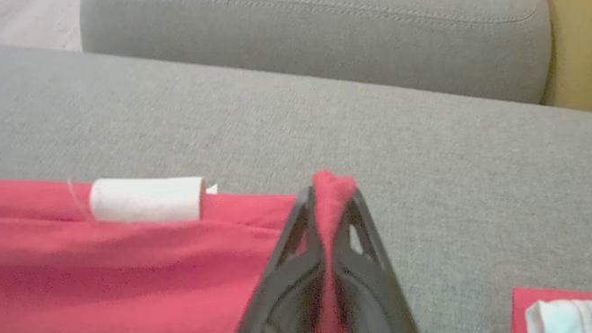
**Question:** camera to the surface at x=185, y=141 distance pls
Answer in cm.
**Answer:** 26.5 centimeters

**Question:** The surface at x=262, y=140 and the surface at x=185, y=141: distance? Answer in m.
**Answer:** 0.045 meters

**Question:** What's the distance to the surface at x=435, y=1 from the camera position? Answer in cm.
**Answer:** 44.8 centimeters

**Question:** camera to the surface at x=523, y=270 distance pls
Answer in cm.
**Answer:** 20.3 centimeters

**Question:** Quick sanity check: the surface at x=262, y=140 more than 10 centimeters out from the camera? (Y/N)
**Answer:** Y

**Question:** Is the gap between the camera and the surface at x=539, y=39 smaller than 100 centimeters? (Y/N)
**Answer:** Y

